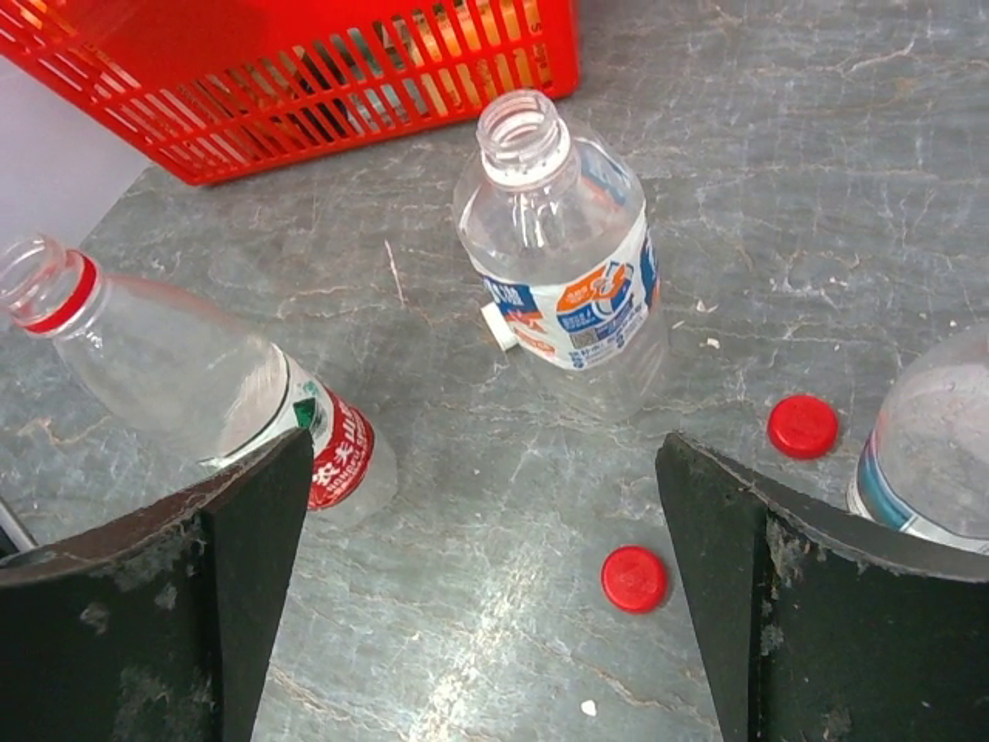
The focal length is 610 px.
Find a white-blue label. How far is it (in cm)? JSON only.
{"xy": [591, 317], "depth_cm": 24.3}
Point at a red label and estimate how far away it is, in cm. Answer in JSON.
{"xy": [343, 458], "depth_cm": 30.9}
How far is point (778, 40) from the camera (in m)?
0.43
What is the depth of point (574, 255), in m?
0.21
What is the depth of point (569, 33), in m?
0.41
